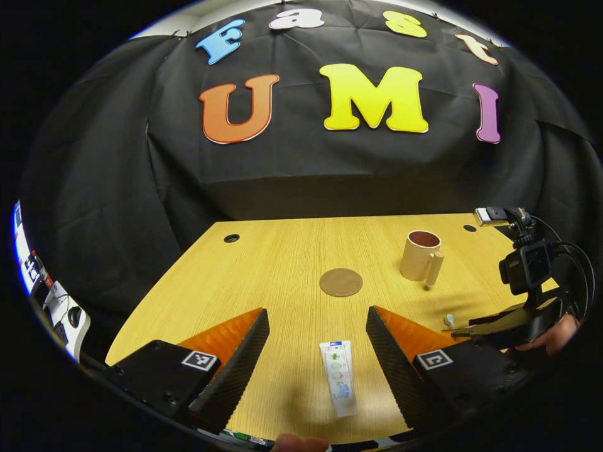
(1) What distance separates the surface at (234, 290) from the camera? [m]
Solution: Looks like 0.370 m.
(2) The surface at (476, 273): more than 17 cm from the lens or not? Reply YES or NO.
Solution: YES
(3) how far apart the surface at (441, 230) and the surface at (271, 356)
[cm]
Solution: The distance is about 60.3 cm.
